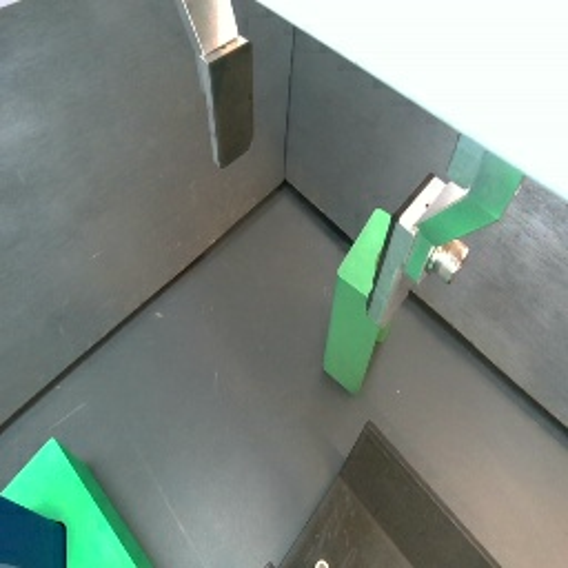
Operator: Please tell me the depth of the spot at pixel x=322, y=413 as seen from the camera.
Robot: 0.289 meters
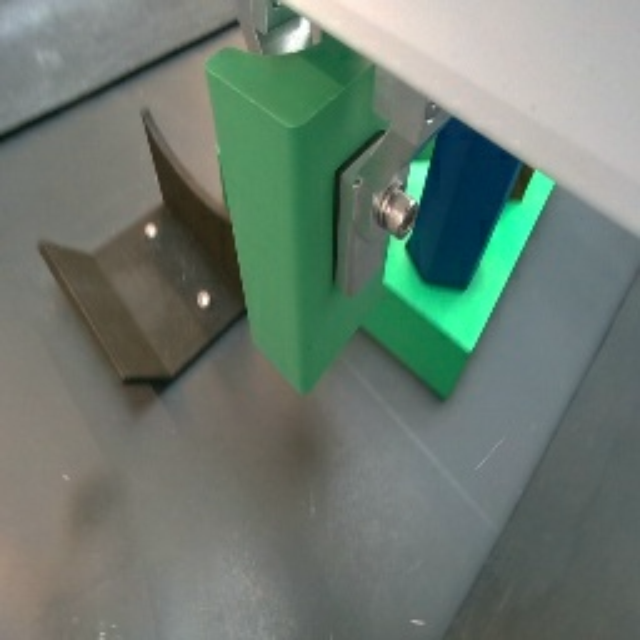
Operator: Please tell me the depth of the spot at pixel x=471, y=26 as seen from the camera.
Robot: 0.065 meters
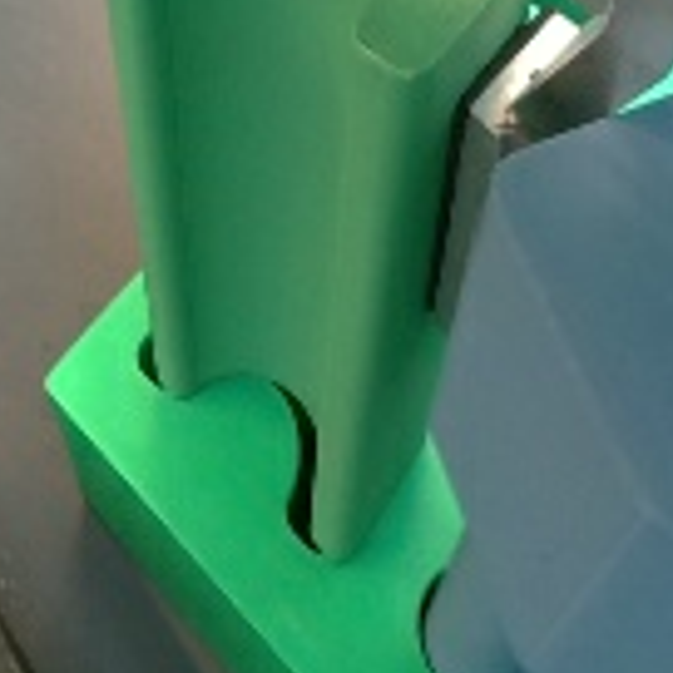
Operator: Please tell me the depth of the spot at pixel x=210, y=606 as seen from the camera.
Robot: 0.185 meters
